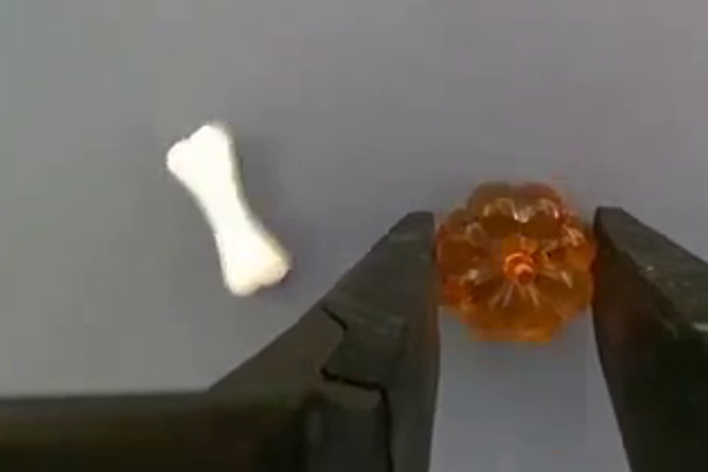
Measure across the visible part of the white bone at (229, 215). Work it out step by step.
Real span ≈ 2.5 cm
Edge pixels: (191, 132), (262, 285)
Span in pixels = √((262 - 191)² + (285 - 132)²) = 169 px
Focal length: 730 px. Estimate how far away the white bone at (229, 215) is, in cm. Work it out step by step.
Distance from the camera = focal length · real span / span in pixels = 730 · 2.5 / 169 = 10.8 cm
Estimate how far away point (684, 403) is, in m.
0.073
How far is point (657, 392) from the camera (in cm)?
8.0
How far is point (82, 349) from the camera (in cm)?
11.1
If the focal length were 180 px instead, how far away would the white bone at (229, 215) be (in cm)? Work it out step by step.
Distance from the camera = focal length · real span / span in pixels = 180 · 2.5 / 169 = 2.7 cm
